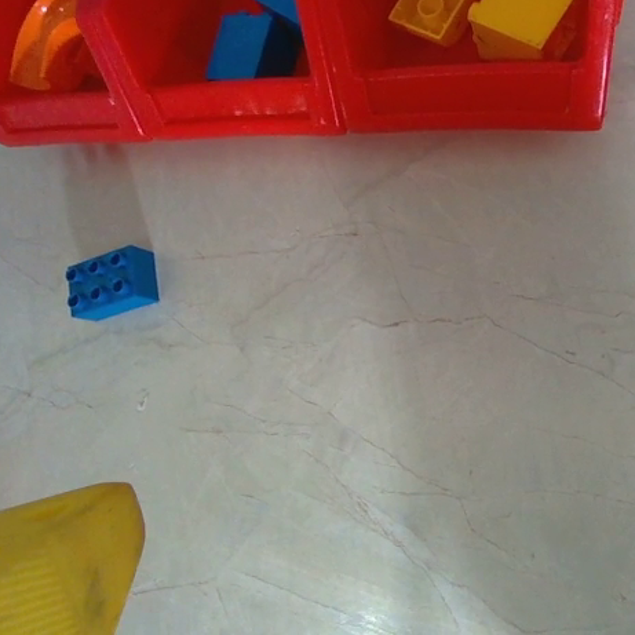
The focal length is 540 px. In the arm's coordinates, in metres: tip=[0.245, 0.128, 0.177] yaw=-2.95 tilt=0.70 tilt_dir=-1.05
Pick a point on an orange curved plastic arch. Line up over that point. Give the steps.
Orange curved plastic arch: at (53, 59)
Spot straight below the gripper: (503, 450)
Error right in the image: about -0.255 m
Error up in the image: about 0.232 m
Image right, in the arm's axes = (cos(yaw), sin(yaw)) = (cos(-2.95), sin(-2.95)) = (-0.982, -0.190)
Image up, in the arm's axes = (-sin(yaw), cos(yaw)) = (0.190, -0.982)
Move = error right * image right + error up * image up = -0.255 * (-0.982, -0.190) + 0.232 * (0.190, -0.982) = (0.294, -0.179) m
New position = tip + move = (0.245, 0.128) + (0.294, -0.179) = (0.539, -0.051) m
Length of the move = sqrt(0.294^2 + (-0.179)^2) = 0.344 m
Already lined up (within 0.02 m)? 0.344 >= 0.02, so no
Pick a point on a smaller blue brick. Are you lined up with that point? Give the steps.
Smaller blue brick: at (110, 284)
Spot straight below the gripper: (503, 450)
Error right in the image: about -0.214 m
Error up in the image: about 0.091 m
Image right, in the arm's axes = (cos(yaw), sin(yaw)) = (cos(-2.95), sin(-2.95)) = (-0.982, -0.190)
Image up, in the arm's axes = (-sin(yaw), cos(yaw)) = (0.190, -0.982)
Move = error right * image right + error up * image up = -0.214 * (-0.982, -0.190) + 0.091 * (0.190, -0.982) = (0.227, -0.049) m
New position = tip + move = (0.245, 0.128) + (0.227, -0.049) = (0.472, 0.079) m
Length of the move = sqrt(0.227^2 + (-0.049)^2) = 0.232 m
Lined up (within 0.02 m)? 0.232 >= 0.02, so no
